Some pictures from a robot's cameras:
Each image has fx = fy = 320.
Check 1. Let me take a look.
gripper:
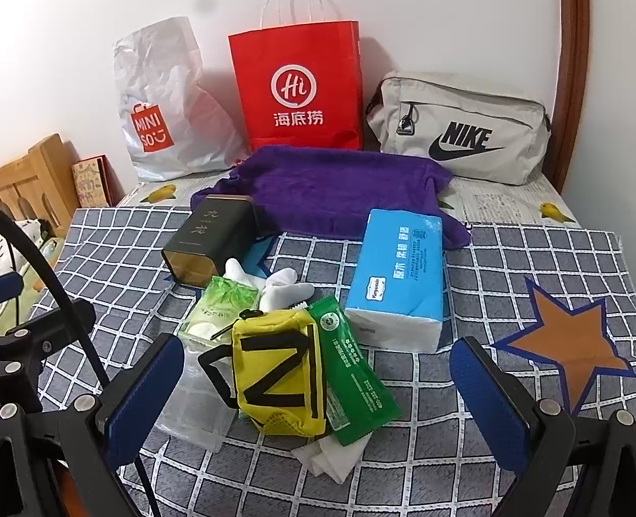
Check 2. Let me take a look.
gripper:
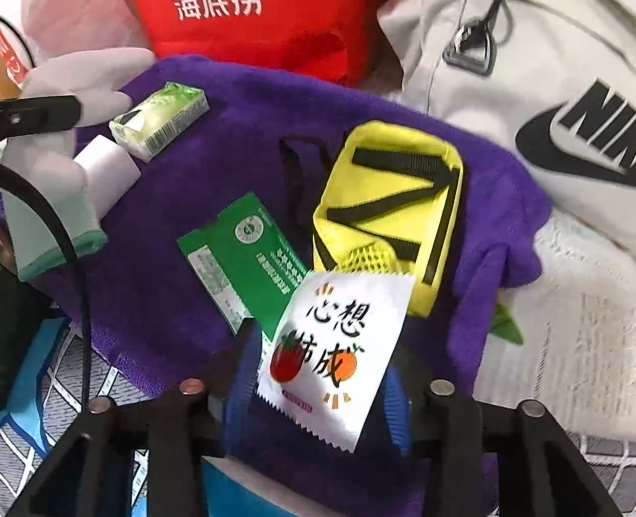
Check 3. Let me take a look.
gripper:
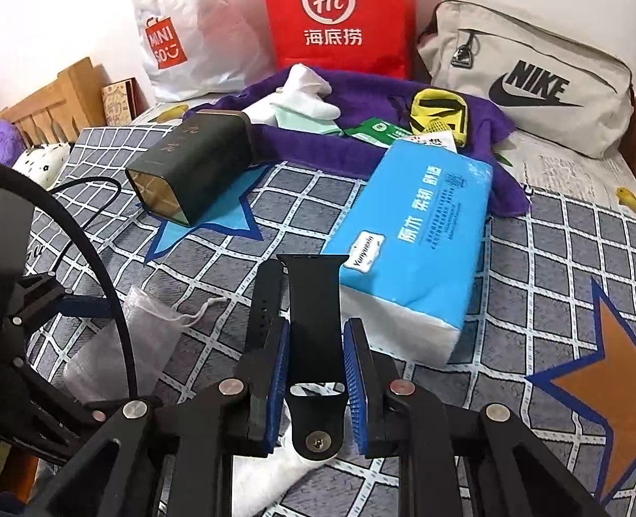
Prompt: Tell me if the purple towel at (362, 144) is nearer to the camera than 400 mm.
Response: Yes

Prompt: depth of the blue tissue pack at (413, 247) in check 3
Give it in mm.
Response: 168

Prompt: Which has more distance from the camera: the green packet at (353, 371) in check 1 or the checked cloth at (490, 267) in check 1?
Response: checked cloth

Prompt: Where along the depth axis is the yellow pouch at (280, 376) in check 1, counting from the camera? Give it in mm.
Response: 239

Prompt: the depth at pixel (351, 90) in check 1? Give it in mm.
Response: 501

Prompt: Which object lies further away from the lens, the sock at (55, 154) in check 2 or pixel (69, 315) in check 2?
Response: pixel (69, 315) in check 2

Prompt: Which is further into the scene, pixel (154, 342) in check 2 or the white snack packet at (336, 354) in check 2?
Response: pixel (154, 342) in check 2

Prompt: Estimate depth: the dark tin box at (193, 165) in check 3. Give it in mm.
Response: 258

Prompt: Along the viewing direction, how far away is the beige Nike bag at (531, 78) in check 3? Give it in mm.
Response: 298

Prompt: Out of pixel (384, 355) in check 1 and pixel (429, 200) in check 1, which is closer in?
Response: pixel (384, 355) in check 1

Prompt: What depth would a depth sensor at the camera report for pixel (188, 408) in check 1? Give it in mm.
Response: 255

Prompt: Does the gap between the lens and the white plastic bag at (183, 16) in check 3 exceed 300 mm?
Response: Yes

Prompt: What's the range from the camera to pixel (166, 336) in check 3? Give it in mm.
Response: 207

